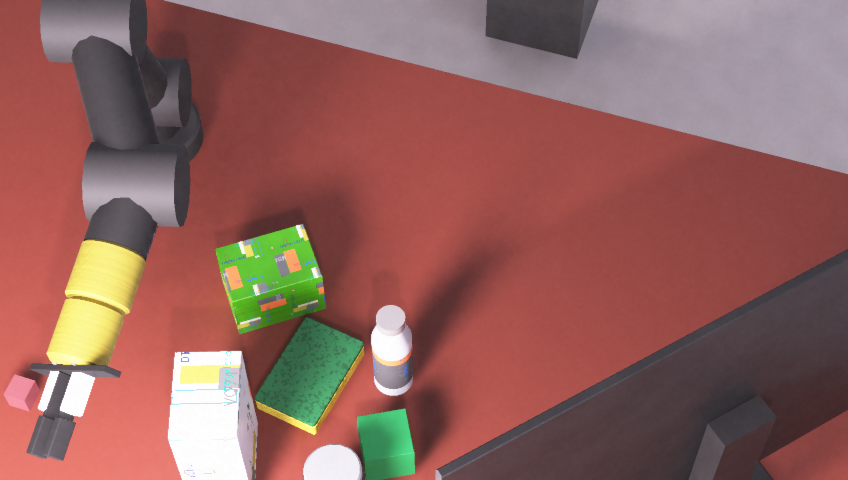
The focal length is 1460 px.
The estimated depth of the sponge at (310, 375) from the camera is 1.57m.
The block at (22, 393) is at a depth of 1.56m.
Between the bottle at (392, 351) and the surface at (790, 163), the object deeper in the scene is the surface at (790, 163).
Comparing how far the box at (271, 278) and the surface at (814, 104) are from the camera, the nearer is the box at (271, 278).
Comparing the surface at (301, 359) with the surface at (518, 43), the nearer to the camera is the surface at (301, 359).
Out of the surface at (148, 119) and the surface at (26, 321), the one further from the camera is the surface at (26, 321).
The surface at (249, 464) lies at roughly 1.48m from the camera.
